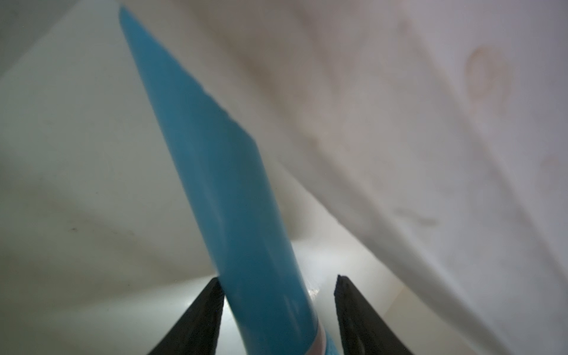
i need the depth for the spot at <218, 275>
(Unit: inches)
2.8 in

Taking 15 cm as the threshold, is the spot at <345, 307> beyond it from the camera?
no

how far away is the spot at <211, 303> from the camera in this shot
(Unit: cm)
7.9 cm

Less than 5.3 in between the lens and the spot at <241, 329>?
yes

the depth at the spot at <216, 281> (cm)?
9.0 cm

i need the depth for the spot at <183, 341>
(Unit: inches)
2.4 in

